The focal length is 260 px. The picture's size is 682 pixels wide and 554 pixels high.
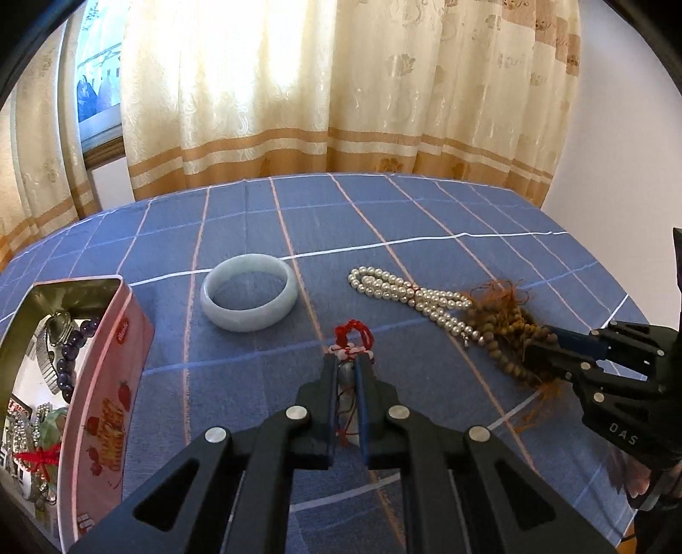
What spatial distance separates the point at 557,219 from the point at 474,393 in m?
1.644

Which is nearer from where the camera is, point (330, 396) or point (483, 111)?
point (330, 396)

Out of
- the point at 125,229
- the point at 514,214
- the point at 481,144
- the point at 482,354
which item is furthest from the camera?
the point at 481,144

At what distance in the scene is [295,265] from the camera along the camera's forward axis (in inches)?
8.48

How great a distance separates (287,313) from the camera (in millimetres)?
174

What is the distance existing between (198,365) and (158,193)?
65.4 cm

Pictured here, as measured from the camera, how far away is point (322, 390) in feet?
0.298

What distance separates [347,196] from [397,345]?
223mm

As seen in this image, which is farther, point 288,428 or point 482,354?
point 482,354

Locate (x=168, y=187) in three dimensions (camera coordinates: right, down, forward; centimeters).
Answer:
(-48.1, -29.5, 56.0)

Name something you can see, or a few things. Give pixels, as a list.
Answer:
- pearl necklace (405, 294)
- open pink tin (107, 384)
- pale jade bangle (249, 326)
- red knotted cord (354, 337)

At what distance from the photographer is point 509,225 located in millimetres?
336

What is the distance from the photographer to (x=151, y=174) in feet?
1.624

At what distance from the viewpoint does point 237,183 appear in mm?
324

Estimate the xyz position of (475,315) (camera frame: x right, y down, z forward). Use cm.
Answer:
(10.0, 1.6, 18.0)

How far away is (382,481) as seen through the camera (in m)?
0.103

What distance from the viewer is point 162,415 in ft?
0.364

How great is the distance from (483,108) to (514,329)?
0.976 m
